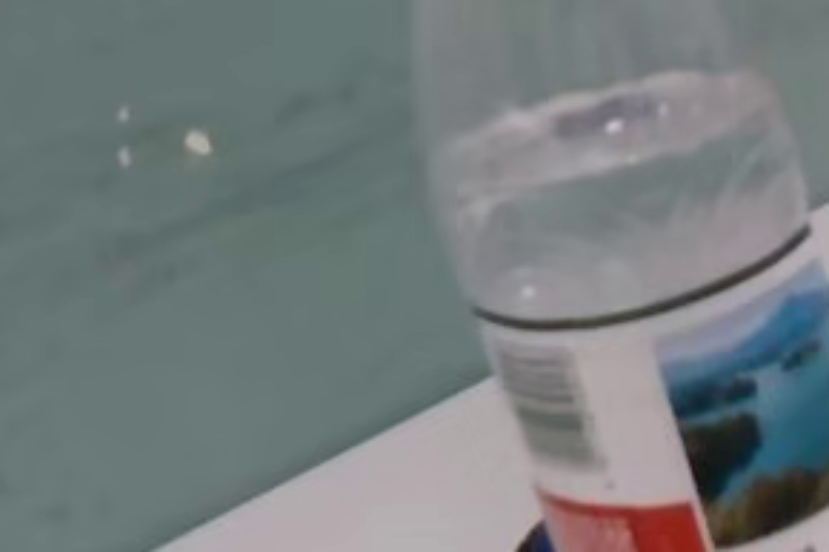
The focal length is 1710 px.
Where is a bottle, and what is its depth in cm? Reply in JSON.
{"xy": [661, 290], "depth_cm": 28.7}
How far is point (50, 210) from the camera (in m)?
0.56
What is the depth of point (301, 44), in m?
0.59
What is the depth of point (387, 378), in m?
0.62
